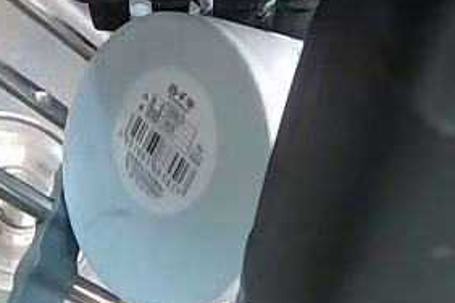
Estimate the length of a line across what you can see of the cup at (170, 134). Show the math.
True size ≈ 5.9 cm
Endpoints: (126, 299), (202, 18)
Size in the image = √((202 - 126)² + (299 - 18)²) = 291 px
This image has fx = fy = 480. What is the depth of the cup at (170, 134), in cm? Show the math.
Distance from the camera = focal length × true size / size in the image = 480 × 5.9 / 291 = 9.7 cm
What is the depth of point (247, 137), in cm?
8.2
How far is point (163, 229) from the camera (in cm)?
9.3
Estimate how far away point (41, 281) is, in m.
0.125
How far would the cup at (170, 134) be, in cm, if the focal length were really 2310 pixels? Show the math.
Distance from the camera = focal length × true size / size in the image = 2310 × 5.9 / 291 = 46.8 cm
